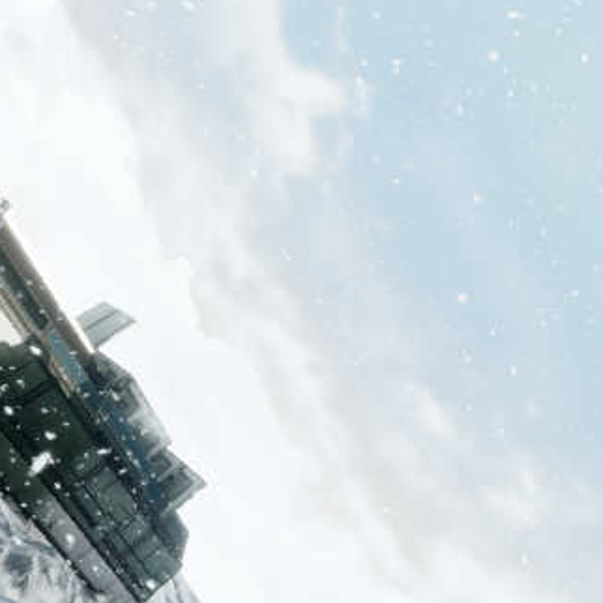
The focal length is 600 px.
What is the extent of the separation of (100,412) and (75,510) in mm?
3409

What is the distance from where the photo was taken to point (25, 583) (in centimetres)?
1645

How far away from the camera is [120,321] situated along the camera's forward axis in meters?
28.2

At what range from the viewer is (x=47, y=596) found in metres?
17.5

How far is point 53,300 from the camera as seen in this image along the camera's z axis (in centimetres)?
2275

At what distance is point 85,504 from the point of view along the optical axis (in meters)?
22.1

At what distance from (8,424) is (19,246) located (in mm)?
5685

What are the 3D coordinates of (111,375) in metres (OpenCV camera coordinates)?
(-6.77, 2.63, 24.59)

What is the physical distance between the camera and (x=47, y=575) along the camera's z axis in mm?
17698

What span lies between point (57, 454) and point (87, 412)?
148cm

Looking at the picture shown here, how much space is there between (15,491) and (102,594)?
5.47 m

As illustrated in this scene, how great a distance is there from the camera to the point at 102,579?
23236 mm

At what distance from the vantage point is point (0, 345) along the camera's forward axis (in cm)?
1932

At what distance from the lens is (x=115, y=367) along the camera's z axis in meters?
24.9

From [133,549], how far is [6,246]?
11.5 meters

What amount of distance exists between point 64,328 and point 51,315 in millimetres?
765

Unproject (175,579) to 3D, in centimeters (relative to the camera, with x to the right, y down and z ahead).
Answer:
(-953, 2252, 5386)

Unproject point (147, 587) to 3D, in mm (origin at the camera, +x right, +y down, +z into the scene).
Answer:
(-5302, 10391, 24435)
